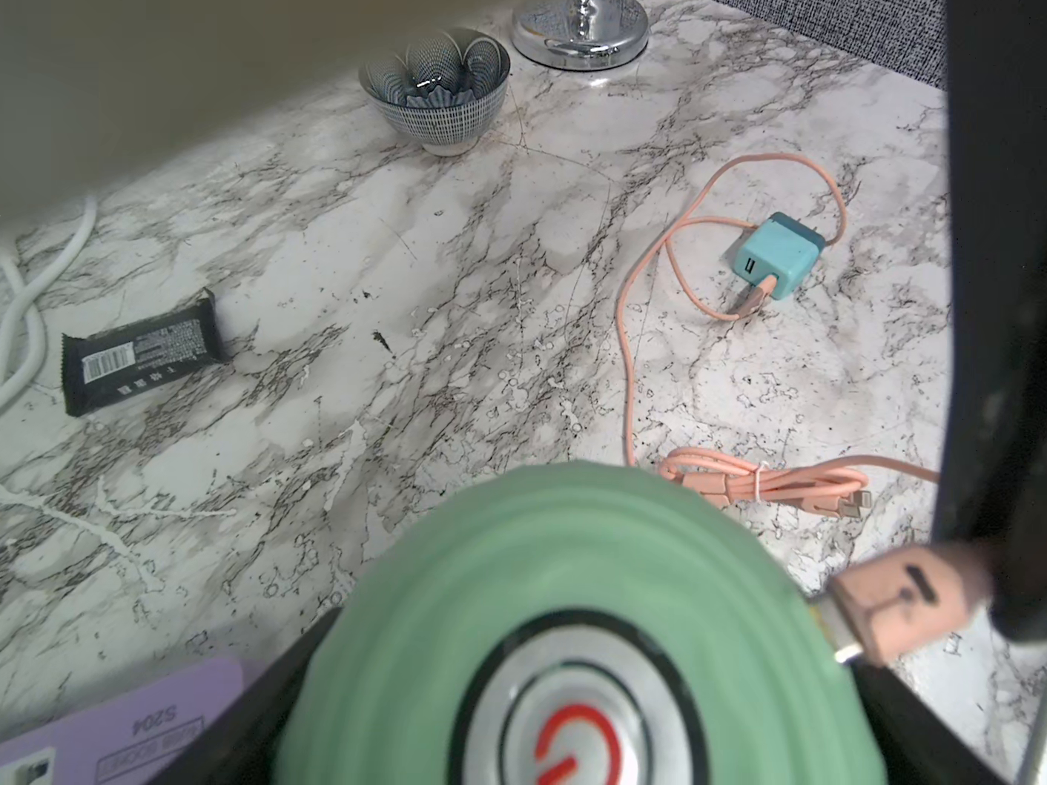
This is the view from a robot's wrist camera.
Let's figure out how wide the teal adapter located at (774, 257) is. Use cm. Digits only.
4.4
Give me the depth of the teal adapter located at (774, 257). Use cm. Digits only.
31.4
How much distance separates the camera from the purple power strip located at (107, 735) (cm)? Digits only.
17.1
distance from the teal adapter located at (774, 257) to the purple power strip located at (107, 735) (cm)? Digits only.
36.9
